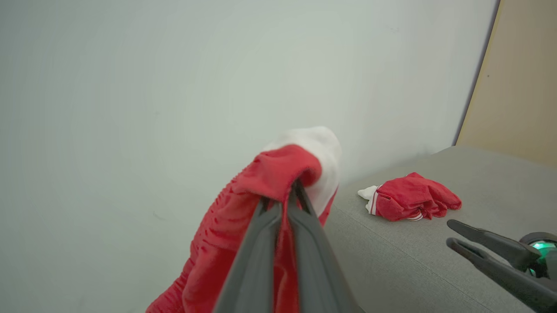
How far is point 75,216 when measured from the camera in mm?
411

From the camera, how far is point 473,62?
1.208 meters

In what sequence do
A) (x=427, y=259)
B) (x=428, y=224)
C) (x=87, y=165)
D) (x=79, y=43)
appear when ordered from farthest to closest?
(x=428, y=224), (x=427, y=259), (x=87, y=165), (x=79, y=43)

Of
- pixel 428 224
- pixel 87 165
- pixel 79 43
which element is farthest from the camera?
pixel 428 224

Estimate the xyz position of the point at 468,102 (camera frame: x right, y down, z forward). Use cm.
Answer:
(130.2, -43.8, 139.2)

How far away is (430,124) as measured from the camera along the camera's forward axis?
1155 millimetres

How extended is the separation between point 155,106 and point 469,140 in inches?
68.95

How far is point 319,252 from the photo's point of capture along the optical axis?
67 mm

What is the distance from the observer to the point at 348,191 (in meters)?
0.690

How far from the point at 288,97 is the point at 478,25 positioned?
131.1 centimetres

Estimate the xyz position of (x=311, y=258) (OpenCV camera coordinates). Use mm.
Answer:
(10, 29, 66)

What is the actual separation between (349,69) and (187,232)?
696 millimetres

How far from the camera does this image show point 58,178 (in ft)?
1.239

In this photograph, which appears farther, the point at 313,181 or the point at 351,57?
the point at 351,57

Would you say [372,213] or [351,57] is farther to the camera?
[351,57]

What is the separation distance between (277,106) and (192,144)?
0.812 ft

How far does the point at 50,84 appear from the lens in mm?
330

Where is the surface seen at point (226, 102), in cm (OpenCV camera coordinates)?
(-12.4, -15.5, 50.7)

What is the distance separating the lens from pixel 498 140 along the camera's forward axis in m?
1.184

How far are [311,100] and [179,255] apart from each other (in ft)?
1.933

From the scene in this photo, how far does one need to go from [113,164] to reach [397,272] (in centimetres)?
65.9

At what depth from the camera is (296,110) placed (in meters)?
0.627

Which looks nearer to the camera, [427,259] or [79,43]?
[79,43]
